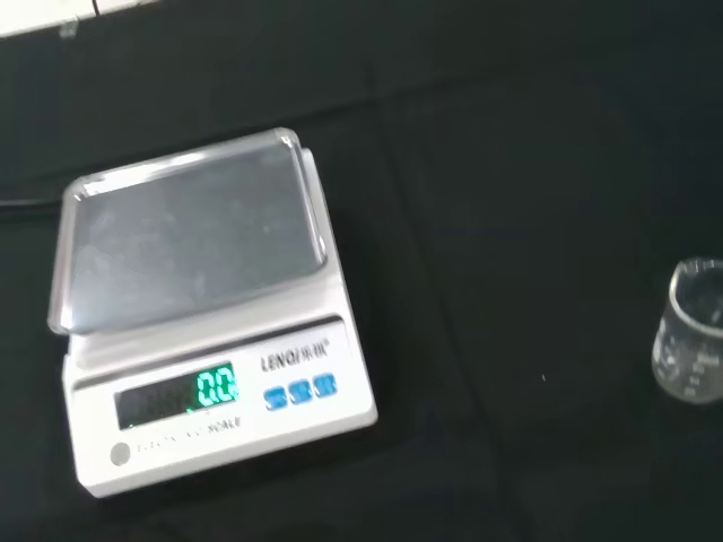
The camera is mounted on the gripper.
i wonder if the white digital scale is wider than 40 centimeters No.
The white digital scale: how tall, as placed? Roughly 7.2 centimeters.
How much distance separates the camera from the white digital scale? Roughly 45.4 centimeters.
